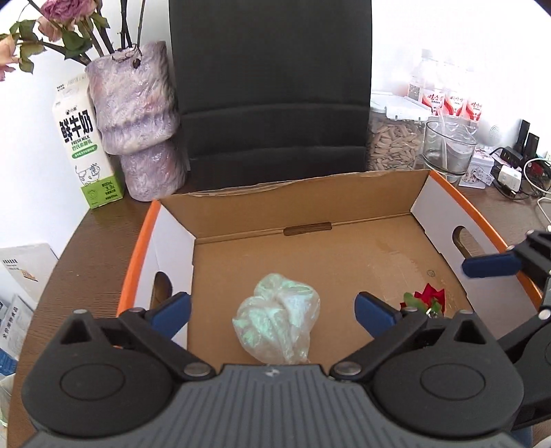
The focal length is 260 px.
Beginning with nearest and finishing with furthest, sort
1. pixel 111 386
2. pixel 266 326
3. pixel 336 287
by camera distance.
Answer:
1. pixel 111 386
2. pixel 266 326
3. pixel 336 287

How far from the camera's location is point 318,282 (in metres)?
0.251

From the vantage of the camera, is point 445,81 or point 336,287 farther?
point 445,81

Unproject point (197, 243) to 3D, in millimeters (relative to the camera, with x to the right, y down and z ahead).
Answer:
(-90, 15, 296)

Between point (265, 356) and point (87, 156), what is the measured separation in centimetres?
40.0

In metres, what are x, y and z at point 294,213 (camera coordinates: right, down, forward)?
(0.024, -0.020, 0.292)

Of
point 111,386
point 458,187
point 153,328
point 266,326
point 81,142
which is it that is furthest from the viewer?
point 458,187

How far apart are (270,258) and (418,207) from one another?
203 mm

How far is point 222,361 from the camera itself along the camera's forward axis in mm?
192

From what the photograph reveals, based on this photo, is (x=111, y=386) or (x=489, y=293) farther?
(x=489, y=293)

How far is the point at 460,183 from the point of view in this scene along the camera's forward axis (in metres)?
0.371

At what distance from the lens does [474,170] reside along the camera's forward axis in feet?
1.142

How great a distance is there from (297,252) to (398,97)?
1.079 feet

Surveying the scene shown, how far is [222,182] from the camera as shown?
1.214ft

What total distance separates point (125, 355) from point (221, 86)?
314 mm

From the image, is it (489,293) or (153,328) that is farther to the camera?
(489,293)

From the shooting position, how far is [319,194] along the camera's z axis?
0.912 feet

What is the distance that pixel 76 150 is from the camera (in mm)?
312

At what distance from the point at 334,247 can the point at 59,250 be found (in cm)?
77.5

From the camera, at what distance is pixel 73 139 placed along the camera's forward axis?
0.299m

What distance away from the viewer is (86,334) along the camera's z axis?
0.235 feet

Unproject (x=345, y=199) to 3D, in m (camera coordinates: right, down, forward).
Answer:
(0.083, -0.037, 0.286)
